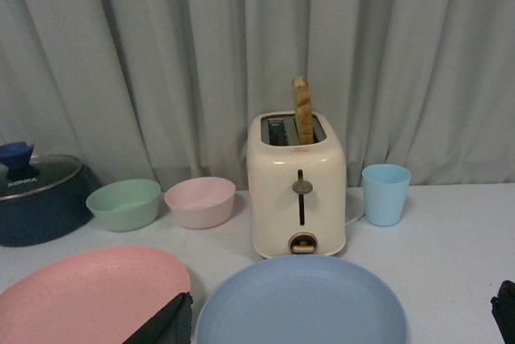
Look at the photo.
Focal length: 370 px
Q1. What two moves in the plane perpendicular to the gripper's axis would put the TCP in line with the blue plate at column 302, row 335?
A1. left: 0.3 centimeters and down: 25.5 centimeters

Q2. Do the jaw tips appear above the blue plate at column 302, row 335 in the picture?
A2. yes

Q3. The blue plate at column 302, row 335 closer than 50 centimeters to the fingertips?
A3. yes

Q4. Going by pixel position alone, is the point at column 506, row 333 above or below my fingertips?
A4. below

